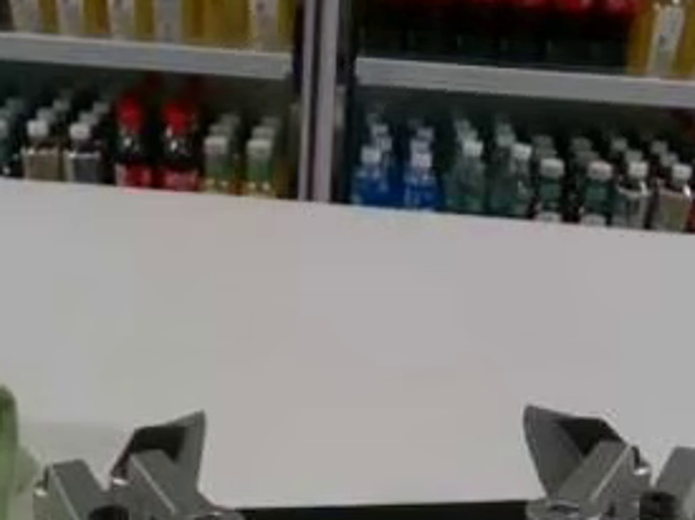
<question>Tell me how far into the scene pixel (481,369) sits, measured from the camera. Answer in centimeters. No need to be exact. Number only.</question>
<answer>35</answer>
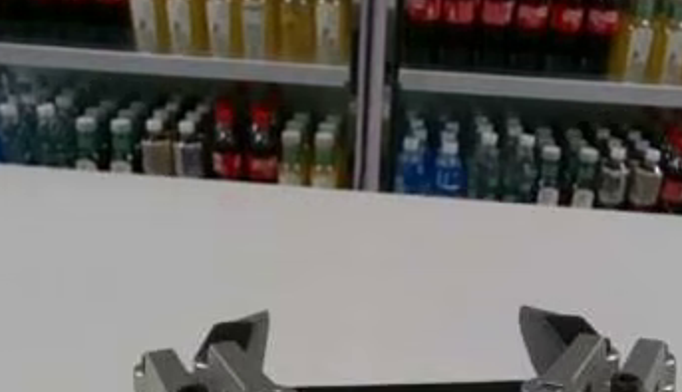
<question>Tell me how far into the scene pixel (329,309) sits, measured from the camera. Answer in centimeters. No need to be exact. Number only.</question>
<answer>37</answer>
